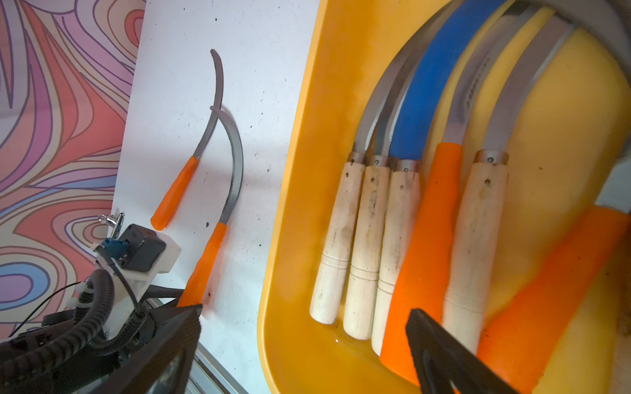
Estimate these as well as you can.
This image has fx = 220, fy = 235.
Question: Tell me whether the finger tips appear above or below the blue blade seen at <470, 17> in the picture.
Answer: In the picture, the finger tips are below the blue blade seen at <470, 17>.

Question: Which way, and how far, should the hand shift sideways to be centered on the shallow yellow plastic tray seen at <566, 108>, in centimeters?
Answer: Approximately 16 centimeters right.

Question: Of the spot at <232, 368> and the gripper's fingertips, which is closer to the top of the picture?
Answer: The gripper's fingertips are closer to the top edge than the spot at <232, 368>.

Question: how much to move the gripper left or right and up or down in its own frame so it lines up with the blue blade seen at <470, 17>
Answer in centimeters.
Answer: Shift 12 centimeters right and 13 centimeters up.

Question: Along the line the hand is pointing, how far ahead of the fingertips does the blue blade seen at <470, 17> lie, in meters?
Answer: That'd be 0.14 meters.

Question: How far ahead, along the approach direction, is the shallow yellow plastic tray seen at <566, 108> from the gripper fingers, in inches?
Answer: 3 inches along the approach axis.

